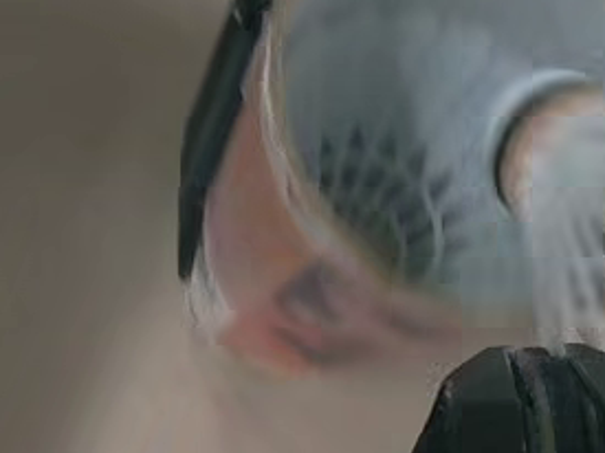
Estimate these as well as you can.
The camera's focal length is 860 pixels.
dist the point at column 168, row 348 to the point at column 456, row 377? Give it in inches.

6.6

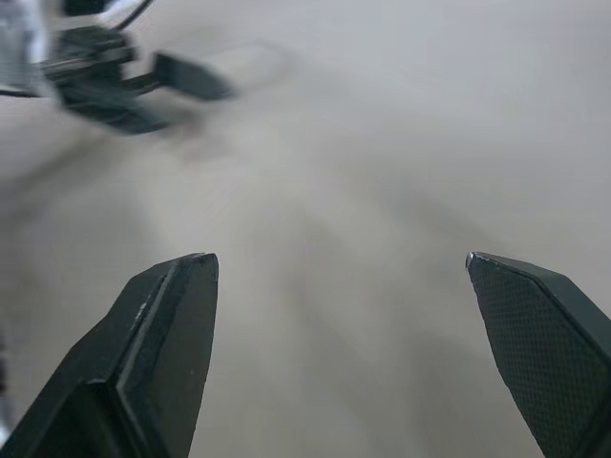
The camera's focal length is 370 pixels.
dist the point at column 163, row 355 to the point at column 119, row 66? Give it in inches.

10.6

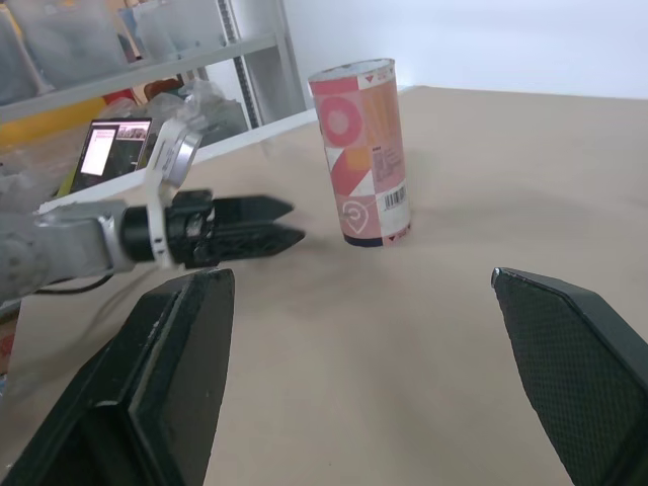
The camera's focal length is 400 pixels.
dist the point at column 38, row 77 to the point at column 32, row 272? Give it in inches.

39.4

